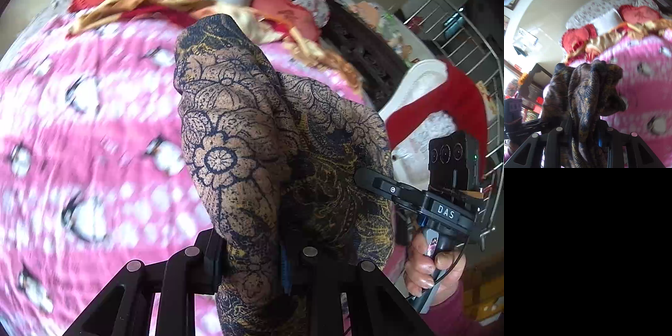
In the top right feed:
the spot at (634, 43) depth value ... 9 inches
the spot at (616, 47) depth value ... 12 inches
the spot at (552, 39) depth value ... 45 inches
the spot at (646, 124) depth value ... 5 inches
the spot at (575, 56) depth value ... 16 inches
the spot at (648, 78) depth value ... 6 inches
